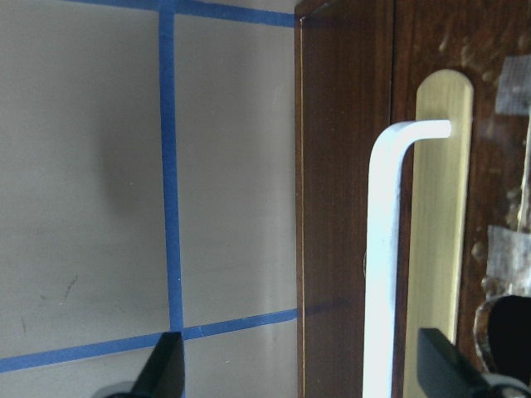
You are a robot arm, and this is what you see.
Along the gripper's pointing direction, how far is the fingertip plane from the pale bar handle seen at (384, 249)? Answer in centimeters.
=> 0.6 cm
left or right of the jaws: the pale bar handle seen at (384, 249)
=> Right
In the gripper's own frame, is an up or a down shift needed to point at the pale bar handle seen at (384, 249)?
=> Up
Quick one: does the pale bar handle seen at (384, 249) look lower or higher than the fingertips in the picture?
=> Higher
